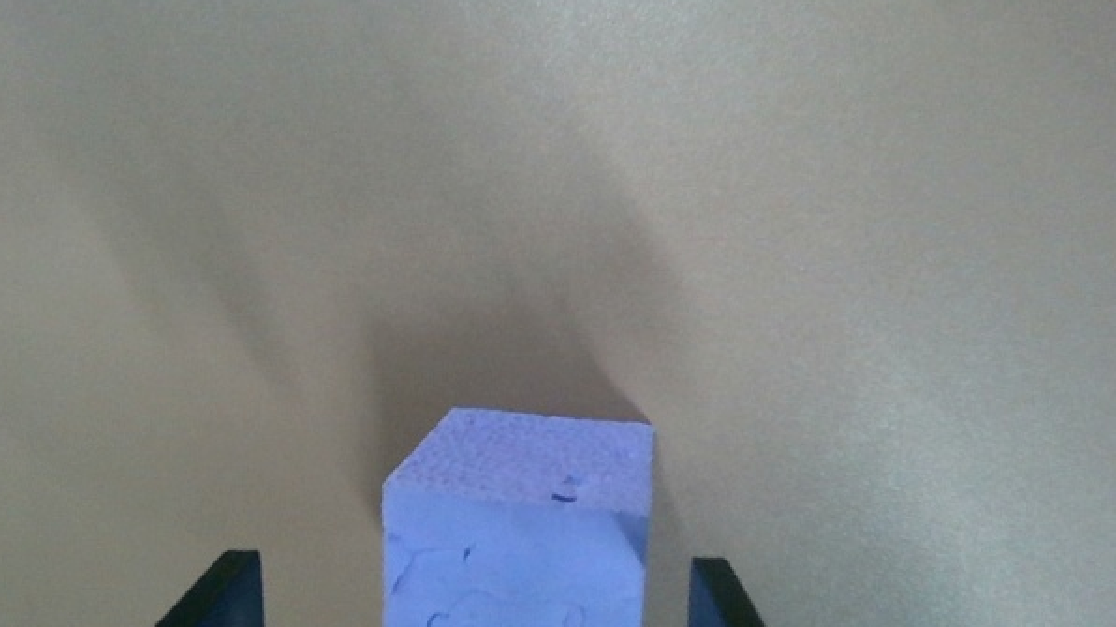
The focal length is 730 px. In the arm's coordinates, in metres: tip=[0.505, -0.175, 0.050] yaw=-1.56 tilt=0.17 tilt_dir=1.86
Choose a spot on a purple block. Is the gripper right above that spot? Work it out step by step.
Purple block: at (517, 592)
Where the gripper would land: (477, 594)
Gap right in the image ≈ 0.010 m
Gap up in the image ≈ 0.004 m
Image right, in the arm's axes = (cos(yaw), sin(yaw)) = (cos(-1.56), sin(-1.56)) = (0.011, -1.000)
Image up, in the arm's axes = (-sin(yaw), cos(yaw)) = (1.000, 0.011)
Move = gap right × image right + gap up × image up = 0.010 × (0.011, -1.000) + 0.004 × (1.000, 0.011) = (0.004, -0.010) m
Goal = tip + move = (0.505, -0.175) + (0.004, -0.010) = (0.509, -0.185) m
Length of the move = √(0.004² + (-0.010)²) = 0.011 m
Lined up (within 0.02 m)? 0.011 < 0.02, so yes
